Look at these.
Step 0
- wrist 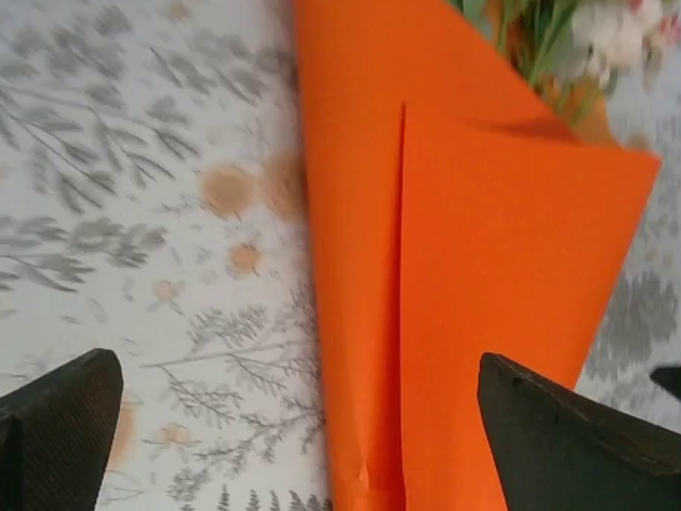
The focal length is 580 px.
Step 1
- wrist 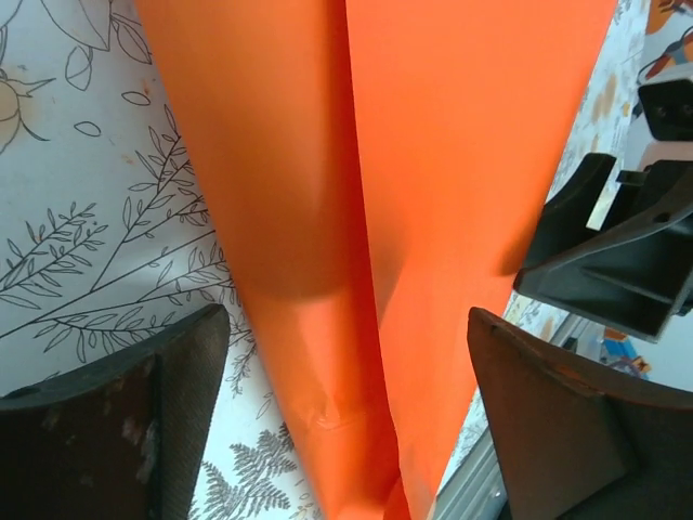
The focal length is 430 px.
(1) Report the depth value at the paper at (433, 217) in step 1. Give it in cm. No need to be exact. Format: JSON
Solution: {"estimate_cm": 17}
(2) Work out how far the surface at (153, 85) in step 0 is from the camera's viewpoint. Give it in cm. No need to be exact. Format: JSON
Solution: {"estimate_cm": 30}
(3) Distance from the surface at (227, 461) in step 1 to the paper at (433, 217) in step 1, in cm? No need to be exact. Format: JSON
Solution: {"estimate_cm": 13}
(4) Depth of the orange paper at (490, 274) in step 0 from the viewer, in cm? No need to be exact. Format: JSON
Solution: {"estimate_cm": 37}
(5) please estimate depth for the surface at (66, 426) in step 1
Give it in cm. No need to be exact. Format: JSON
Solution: {"estimate_cm": 6}
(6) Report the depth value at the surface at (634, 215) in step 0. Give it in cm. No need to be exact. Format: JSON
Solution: {"estimate_cm": 44}
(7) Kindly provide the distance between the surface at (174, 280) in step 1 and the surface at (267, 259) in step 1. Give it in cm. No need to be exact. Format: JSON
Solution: {"estimate_cm": 3}
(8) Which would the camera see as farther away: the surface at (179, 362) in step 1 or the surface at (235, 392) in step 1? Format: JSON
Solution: {"estimate": "surface at (235, 392) in step 1"}
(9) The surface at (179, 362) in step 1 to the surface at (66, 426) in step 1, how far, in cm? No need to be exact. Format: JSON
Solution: {"estimate_cm": 4}
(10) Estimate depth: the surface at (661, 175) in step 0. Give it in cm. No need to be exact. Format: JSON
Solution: {"estimate_cm": 56}
